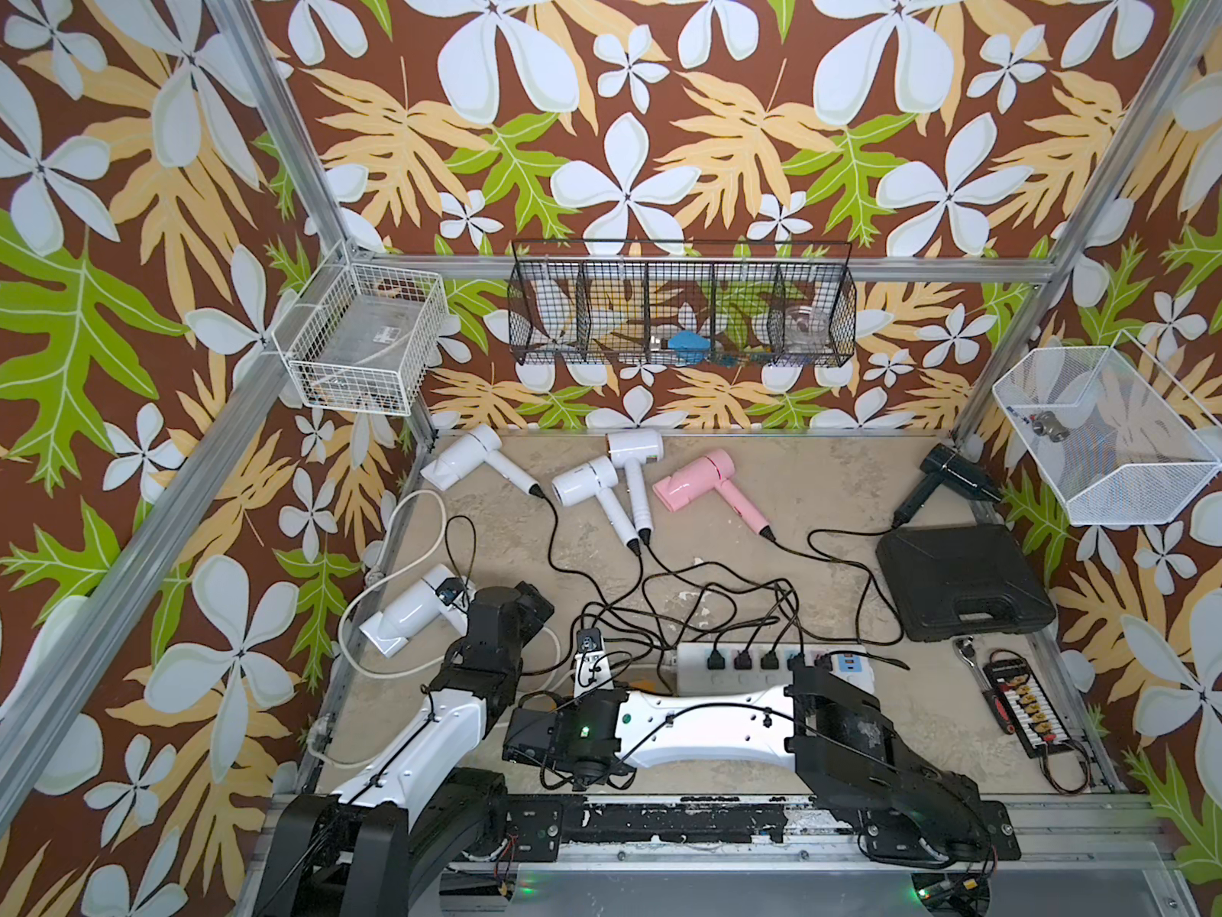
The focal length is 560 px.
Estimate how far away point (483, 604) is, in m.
0.678
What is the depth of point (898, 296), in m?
1.014
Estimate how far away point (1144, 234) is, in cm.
79.8
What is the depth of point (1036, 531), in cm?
103.0
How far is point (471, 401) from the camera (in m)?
1.210
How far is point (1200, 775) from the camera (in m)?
0.700
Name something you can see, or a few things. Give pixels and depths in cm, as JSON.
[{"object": "black dryer power cable", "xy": [891, 528], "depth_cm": 107.2}, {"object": "metal clip in basket", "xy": [1049, 424], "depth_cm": 87.0}, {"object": "white mesh basket", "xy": [1120, 441], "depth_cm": 82.9}, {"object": "ratchet wrench", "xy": [964, 646], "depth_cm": 91.3}, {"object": "black wire basket", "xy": [736, 304], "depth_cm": 99.9}, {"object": "blue object in basket", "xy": [692, 348], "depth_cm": 95.7}]
